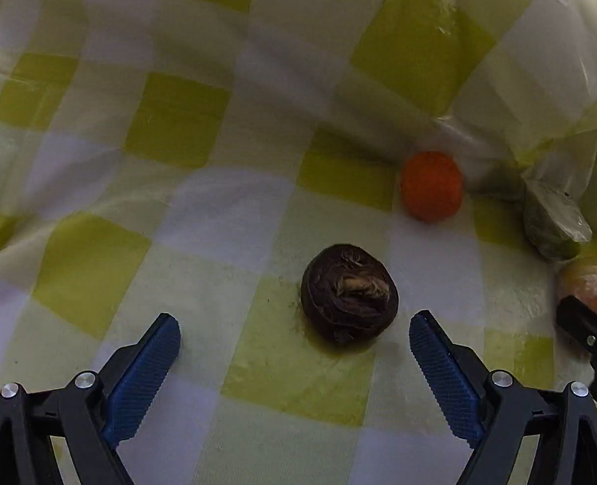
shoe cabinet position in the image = Not in the image.
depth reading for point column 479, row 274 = 14.8 centimeters.
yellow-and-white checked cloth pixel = column 196, row 252
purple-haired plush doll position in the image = No purple-haired plush doll in this image.
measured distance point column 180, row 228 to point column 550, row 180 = 24.7 centimeters.
